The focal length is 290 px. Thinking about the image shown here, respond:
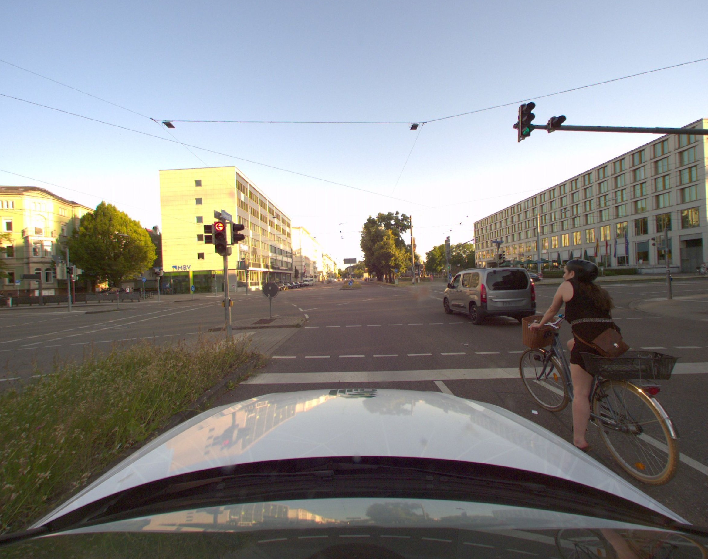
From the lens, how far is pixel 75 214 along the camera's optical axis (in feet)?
165

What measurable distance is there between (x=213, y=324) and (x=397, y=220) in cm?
6039

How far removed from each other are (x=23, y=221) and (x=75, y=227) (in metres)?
7.16

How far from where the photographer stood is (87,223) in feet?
147

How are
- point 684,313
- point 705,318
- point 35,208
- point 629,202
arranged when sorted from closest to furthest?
point 705,318 → point 684,313 → point 35,208 → point 629,202

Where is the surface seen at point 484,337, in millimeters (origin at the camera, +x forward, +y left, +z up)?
(7538, -3313, -1460)

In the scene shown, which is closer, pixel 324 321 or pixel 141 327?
pixel 324 321

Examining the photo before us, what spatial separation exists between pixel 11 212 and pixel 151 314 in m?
48.3

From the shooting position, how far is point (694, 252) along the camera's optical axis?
4671cm

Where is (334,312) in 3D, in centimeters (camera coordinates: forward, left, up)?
(1394, 90, -154)

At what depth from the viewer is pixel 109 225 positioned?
45.7 m

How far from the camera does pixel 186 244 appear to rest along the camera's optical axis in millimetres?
53011

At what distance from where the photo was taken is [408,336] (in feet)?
25.9

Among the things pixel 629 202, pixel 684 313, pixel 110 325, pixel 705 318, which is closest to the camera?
pixel 705 318

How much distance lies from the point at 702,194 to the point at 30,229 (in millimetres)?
101487

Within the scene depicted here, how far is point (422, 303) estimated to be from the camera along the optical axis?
16.7 metres

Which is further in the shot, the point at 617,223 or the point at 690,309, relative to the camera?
the point at 617,223

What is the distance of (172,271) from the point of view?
5311cm

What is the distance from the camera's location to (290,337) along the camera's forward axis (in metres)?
8.09

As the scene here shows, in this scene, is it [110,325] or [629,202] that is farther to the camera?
[629,202]

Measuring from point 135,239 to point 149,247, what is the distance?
3.07m

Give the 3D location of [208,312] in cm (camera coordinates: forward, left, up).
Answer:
(1652, 822, -187)

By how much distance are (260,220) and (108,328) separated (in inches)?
2307
